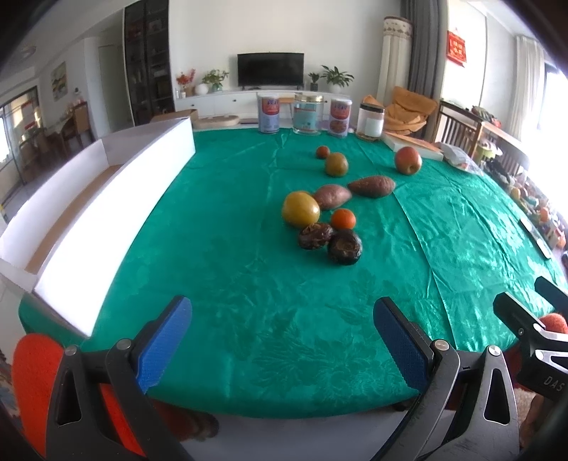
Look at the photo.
<question>i need the depth for the spot at pixel (x=165, y=93)
In centimetres, please.</question>
<answer>230.8 centimeters</answer>
<question>What is the distance between the camera and the spot at pixel (x=195, y=375), in centimetres?</question>
<answer>15.8 centimeters</answer>
<question>What distance separates the spot at pixel (x=158, y=150) from the spot at pixel (x=436, y=204), in centimetres?</question>
<answer>54.4 centimeters</answer>
<question>6 centimeters — is the spot at pixel (x=167, y=316) closer than that to the camera?</question>
<answer>no</answer>
<question>Tell me how far into the scene the spot at pixel (x=436, y=204) sits, measured from the camera. In centimetres, please.</question>
<answer>36.8 centimeters</answer>
<question>The spot at pixel (x=355, y=260) further away than the spot at pixel (x=158, y=150)?</question>
<answer>no</answer>
<question>What's the distance between the spot at pixel (x=352, y=196) and the spot at pixel (x=167, y=316), in centimetres?</question>
<answer>34.7 centimeters</answer>
